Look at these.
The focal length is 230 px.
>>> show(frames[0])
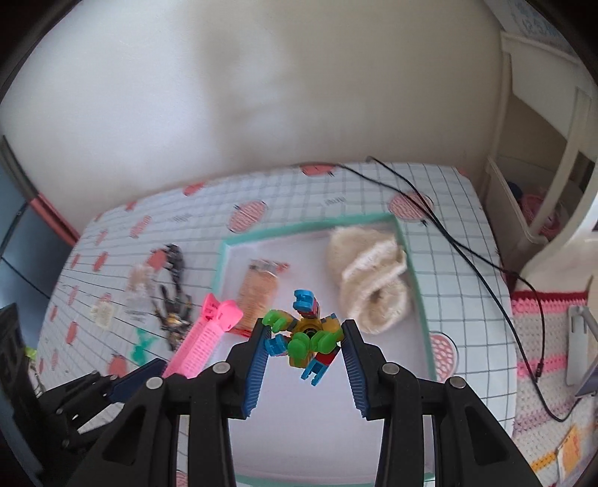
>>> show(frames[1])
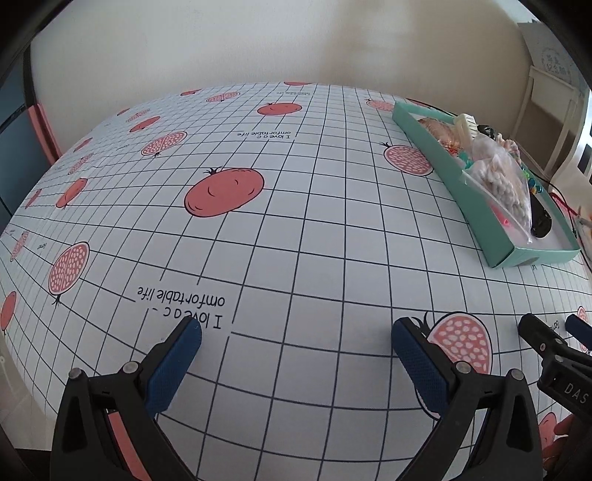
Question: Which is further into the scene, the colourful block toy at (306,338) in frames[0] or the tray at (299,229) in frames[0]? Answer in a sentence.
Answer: Checking the colourful block toy at (306,338) in frames[0] against the tray at (299,229) in frames[0], the farther from the camera turns out to be the tray.

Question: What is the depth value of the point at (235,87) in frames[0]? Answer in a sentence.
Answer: The distance from the camera to the point at (235,87) in frames[0] is 338 mm.

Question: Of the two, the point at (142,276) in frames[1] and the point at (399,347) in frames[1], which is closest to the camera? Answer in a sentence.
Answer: Between the point at (399,347) in frames[1] and the point at (142,276) in frames[1], the nearer to the camera turns out to be the point at (399,347) in frames[1].

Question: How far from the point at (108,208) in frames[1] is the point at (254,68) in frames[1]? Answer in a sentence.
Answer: Going straight from the point at (254,68) in frames[1] to the point at (108,208) in frames[1] covers 546 mm.

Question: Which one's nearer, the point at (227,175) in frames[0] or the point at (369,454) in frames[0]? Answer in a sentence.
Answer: Comparing the point at (227,175) in frames[0] with the point at (369,454) in frames[0], the nearer to the camera is the point at (369,454) in frames[0].

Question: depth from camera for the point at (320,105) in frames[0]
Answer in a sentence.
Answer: From the lens, the point at (320,105) in frames[0] is about 356 mm away.

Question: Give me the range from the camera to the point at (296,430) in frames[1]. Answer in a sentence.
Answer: The depth of the point at (296,430) in frames[1] is 85 mm.

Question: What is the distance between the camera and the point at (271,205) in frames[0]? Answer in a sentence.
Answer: The camera is separated from the point at (271,205) in frames[0] by 370 mm.

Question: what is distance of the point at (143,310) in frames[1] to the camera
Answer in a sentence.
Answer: The z-distance from the camera to the point at (143,310) in frames[1] is 119 mm.

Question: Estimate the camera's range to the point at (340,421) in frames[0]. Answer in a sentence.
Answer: The estimated depth of the point at (340,421) in frames[0] from the camera is 181 mm.

